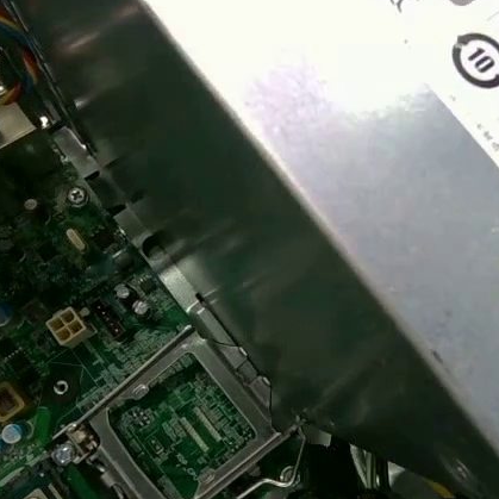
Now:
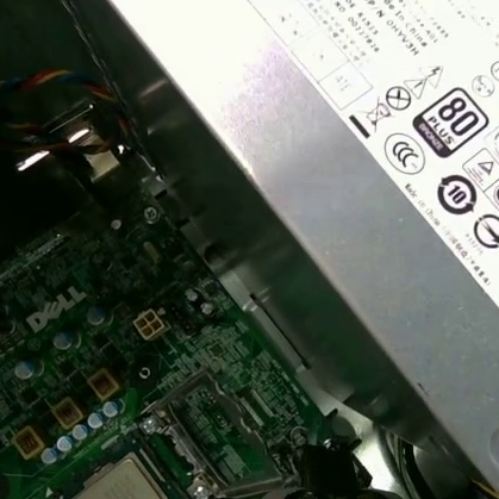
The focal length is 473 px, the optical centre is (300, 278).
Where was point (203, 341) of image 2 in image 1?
[136, 348]
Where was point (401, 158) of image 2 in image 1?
[396, 2]
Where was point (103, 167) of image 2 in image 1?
[13, 131]
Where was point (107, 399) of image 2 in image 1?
[9, 421]
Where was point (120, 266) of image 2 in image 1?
[36, 257]
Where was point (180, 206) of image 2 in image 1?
[115, 191]
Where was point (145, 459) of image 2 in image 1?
[56, 497]
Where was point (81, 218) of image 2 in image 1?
out of view
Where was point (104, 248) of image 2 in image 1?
[17, 235]
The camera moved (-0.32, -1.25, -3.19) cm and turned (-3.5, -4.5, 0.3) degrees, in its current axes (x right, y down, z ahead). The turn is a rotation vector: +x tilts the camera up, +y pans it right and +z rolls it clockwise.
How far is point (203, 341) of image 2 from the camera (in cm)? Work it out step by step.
In image 1: (136, 348)
Lens distortion: small
Without the rotation = (136, 348) rotated by (3.5, 4.5, -0.3) degrees = (178, 318)
Parallax in x = 178 − 203 = -25 px
Pixels from centre = 178 − 300 = -122 px
Depth = (focal length × move right − pixels from centre × move ahead) ÷ parallax = (473 × (-0.32) − (-122) × (-3.19)) ÷ (-25) = (-151.36 − 389.18) ÷ (-25) = -540.54 ÷ (-25) = 21.6 cm
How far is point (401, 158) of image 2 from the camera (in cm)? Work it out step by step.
In image 1: (396, 2)
Lens distortion: small
Without the rotation = (396, 2) rotated by (3.5, 4.5, -0.3) degrees = (438, -45)
Parallax in y = -45 − 158 = -203 px
Pixels from centre = -45 − 278 = -323 px
Depth = (focal length × move down − pixels from centre × move ahead) ÷ parallax = (473 × (-1.25) − (-323) × (-3.19)) ÷ (-203) = (-591.25 − 1030.37) ÷ (-203) = -1621.62 ÷ (-203) = 8.0 cm
